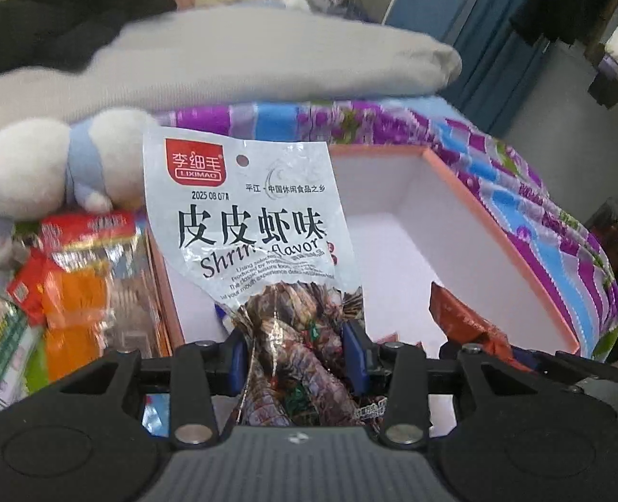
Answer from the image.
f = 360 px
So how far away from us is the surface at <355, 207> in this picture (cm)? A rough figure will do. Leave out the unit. 46
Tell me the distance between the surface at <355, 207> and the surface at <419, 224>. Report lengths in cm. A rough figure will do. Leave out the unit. 9
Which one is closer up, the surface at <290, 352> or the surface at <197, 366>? surface at <197, 366>
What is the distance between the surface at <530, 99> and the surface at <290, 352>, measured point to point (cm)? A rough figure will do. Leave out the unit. 249
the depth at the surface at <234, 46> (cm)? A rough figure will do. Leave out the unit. 59
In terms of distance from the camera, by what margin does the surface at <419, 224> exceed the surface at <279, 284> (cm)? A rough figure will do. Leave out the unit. 31
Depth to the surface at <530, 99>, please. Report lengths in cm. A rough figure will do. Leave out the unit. 186
